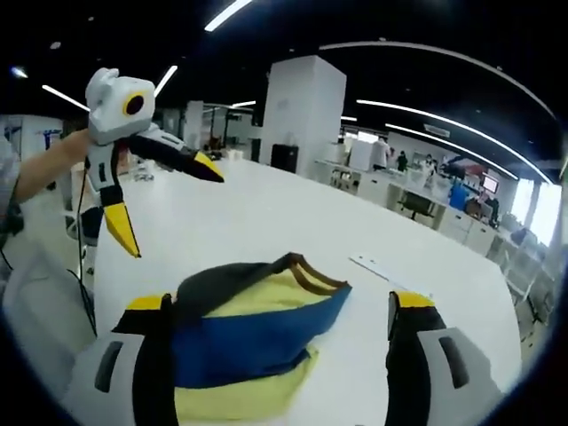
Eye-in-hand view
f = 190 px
Q1. Tell me the distance from the viewpoint to the white pillar at (306, 115). (Unit: metres) Tell me briefly.
A1. It's about 2.589 m away.

Q2. Tell me the distance from the viewpoint to the white strip at (382, 266). (Unit: metres) Tell me briefly.
A2. It's about 0.437 m away.

Q3. Tell me the distance from the viewpoint to the garment at (253, 333). (Unit: metres) Tell me briefly.
A3. It's about 0.222 m away.

Q4. Tell me the distance from the viewpoint to point (352, 347). (Unit: metres) Tell me briefly.
A4. It's about 0.227 m away.

Q5. Tell me the distance from the viewpoint to point (143, 242). (Unit: metres) Tell me briefly.
A5. It's about 0.390 m away.

Q6. Tell me the distance from the viewpoint to point (423, 272). (Unit: metres) Tell me briefly.
A6. It's about 0.410 m away.

